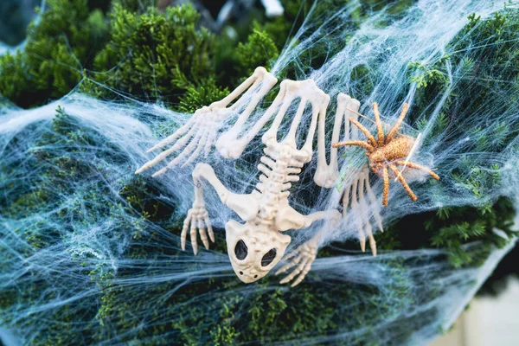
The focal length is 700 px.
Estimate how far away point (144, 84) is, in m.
0.62
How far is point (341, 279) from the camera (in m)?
0.64
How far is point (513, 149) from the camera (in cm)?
53.9
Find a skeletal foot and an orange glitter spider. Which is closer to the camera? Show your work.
Skeletal foot: pixel (197, 225), depth ~ 55.2 cm
Orange glitter spider: pixel (387, 151), depth ~ 49.1 cm
Comparison: 49.1 < 55.2
Closer: orange glitter spider
